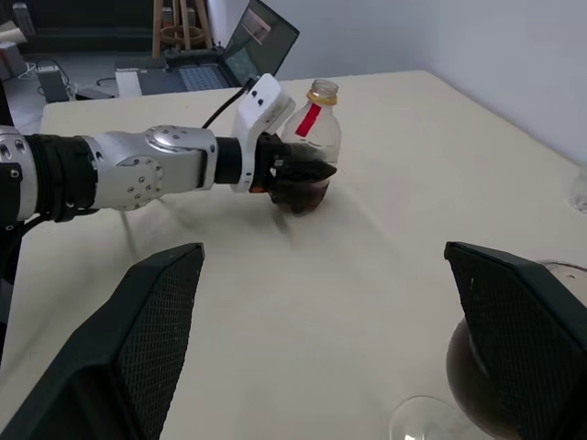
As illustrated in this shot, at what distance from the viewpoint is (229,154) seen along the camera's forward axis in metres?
0.35

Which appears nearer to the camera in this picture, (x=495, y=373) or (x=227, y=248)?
(x=495, y=373)

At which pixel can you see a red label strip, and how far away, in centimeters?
[309,120], 37.5 centimeters

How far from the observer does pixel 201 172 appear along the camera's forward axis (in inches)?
13.48

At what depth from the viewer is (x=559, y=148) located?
0.61m

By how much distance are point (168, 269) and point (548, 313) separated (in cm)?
7.4

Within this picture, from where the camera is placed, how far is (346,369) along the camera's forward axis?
0.30 m

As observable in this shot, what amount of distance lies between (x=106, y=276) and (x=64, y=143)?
0.13m

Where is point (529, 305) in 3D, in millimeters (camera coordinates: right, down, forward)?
(47, 17, 69)

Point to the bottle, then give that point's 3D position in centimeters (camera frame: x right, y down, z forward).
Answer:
[311, 148], at (2.4, -7.7, 38.2)

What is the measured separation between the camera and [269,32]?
94.0 centimetres

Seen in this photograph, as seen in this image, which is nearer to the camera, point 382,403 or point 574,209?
point 382,403

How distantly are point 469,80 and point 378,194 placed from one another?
18.19 inches

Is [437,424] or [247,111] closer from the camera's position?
[437,424]

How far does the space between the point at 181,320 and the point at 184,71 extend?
45.73 inches

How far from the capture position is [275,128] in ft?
1.12

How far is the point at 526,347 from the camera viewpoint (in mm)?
70

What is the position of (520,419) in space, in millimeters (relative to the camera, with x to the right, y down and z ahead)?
(46, 40, 71)

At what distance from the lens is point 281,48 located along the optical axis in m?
0.89
